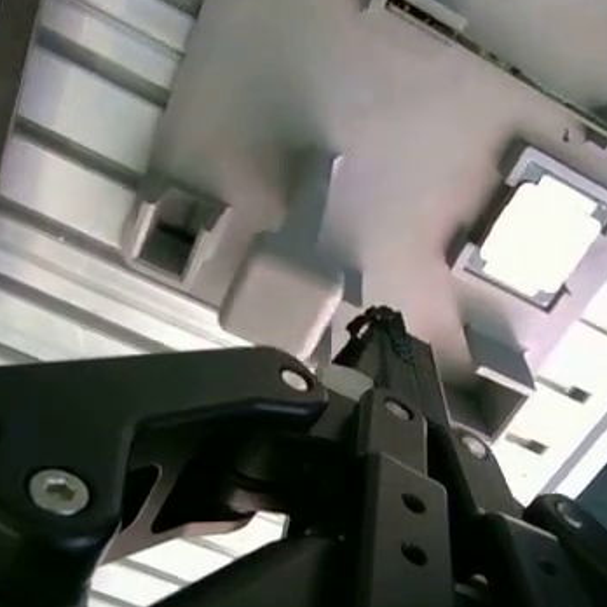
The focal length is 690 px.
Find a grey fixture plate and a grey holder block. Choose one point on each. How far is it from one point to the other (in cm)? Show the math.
Grey fixture plate: at (288, 74), depth ~ 29.0 cm
Grey holder block: at (173, 234), depth ~ 31.1 cm
Difference in the image plane ~ 8.2 cm
Depth difference = 31.1 - 29.0 = 2.1 cm
Distance = sqrt(difference in the image plane**2 + depth difference**2) = sqrt(8.2**2 + 2.1**2) = 8.5 cm
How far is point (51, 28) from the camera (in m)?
0.288
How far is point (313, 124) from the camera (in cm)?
30.0
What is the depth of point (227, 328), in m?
0.199
